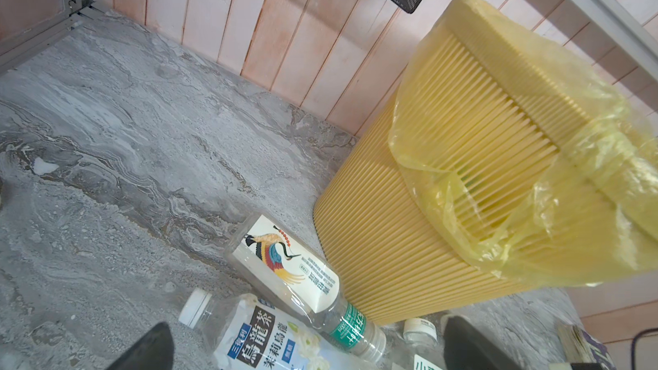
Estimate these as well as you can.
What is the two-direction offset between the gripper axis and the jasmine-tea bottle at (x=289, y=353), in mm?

15 millimetres to the left; 150 millimetres down

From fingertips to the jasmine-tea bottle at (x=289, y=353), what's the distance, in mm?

176 millimetres

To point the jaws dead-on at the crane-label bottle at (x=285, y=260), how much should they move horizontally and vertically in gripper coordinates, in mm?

22 millimetres to the left; 116 millimetres down

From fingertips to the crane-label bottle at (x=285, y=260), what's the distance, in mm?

201 millimetres

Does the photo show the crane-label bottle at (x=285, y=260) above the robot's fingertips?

yes

